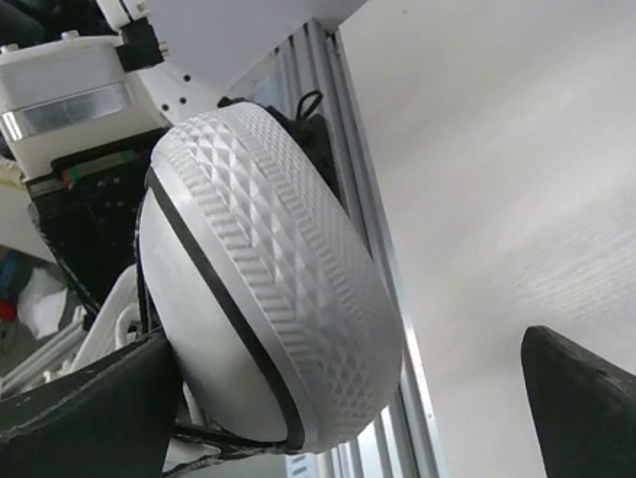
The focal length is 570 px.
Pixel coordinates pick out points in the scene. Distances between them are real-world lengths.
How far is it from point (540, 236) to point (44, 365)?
821 mm

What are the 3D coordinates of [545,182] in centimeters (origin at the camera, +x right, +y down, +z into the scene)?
(19.3, -4.8, 47.0)

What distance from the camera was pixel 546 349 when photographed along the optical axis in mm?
128

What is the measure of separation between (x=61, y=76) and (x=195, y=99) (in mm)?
379

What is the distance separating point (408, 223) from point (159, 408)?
45.5 centimetres

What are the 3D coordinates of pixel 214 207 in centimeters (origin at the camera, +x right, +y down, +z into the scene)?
(-2.1, -0.7, 12.1)

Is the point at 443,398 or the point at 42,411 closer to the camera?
the point at 42,411

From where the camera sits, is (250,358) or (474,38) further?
(474,38)

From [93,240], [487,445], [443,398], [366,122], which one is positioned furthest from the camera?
[366,122]

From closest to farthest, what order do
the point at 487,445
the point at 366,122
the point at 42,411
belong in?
the point at 42,411 < the point at 487,445 < the point at 366,122

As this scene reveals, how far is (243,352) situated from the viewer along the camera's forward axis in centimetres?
12.0

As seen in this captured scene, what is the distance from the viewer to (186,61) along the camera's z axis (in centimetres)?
89.6

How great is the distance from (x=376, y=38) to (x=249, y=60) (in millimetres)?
250

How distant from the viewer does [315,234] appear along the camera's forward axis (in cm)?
12.3

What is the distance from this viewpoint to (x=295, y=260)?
4.69 inches

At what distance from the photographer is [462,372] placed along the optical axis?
45.5 cm

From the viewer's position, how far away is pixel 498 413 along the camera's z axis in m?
0.418

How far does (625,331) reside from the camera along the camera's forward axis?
377 mm

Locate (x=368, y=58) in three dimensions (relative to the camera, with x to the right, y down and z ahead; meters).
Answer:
(0.064, -0.227, 0.725)

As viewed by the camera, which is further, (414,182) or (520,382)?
(414,182)

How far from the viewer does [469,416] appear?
43.4 centimetres

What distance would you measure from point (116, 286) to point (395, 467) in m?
0.309
